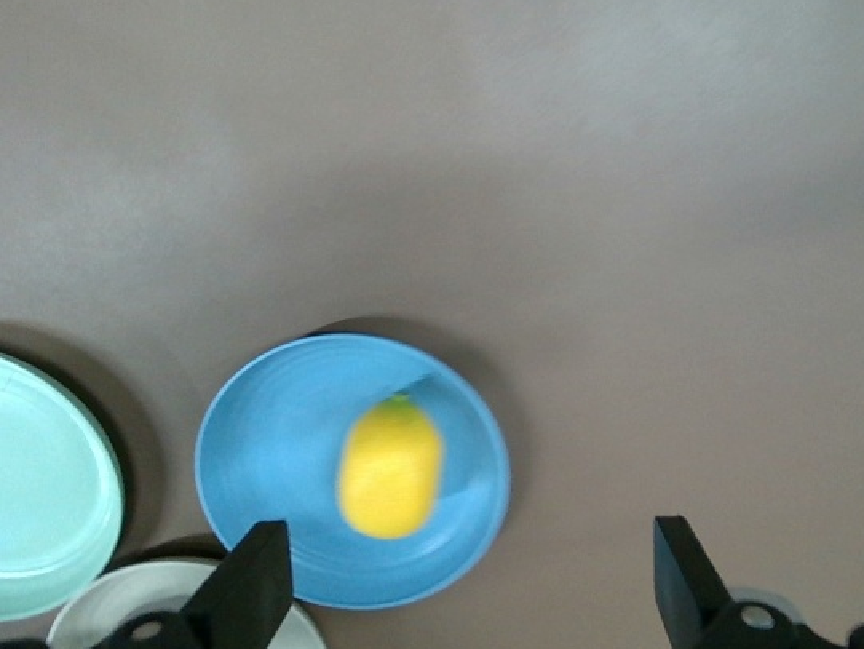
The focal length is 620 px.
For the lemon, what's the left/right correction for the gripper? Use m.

My estimate is 0.059 m left.

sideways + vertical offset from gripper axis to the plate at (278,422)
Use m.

Go 0.142 m left and 0.047 m down.

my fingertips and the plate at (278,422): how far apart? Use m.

Close to 0.281 m.

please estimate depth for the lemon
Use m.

I'd estimate 0.360 m.

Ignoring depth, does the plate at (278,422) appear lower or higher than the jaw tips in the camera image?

The plate at (278,422) is higher in the camera image.

